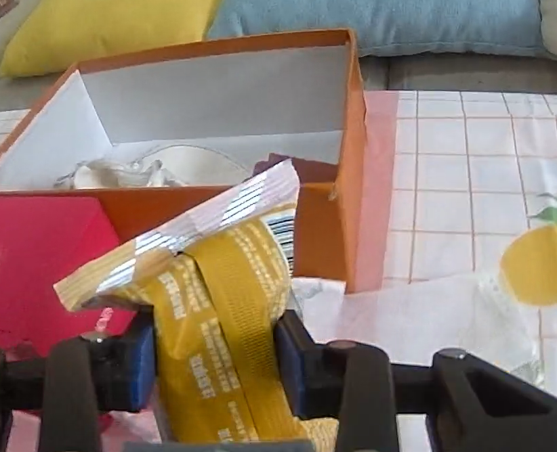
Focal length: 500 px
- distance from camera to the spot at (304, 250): 31.9cm
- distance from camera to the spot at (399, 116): 50.6cm
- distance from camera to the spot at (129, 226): 32.7cm
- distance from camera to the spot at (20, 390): 8.3cm
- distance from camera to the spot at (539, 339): 31.3cm
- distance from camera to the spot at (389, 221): 41.5cm
